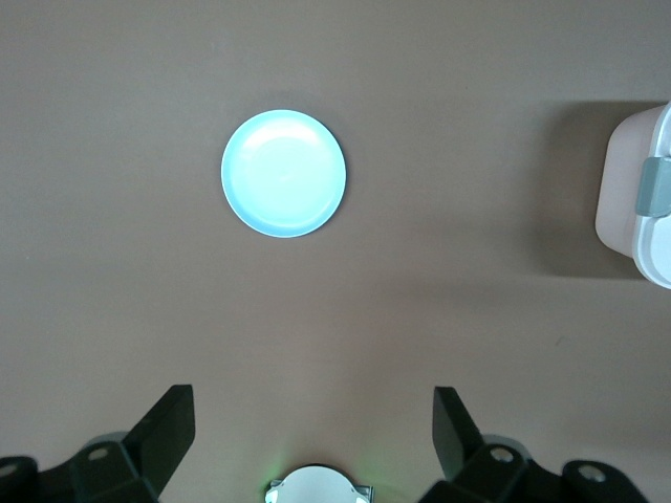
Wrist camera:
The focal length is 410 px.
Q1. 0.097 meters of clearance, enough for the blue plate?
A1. no

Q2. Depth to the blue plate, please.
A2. I'd say 0.604 meters.

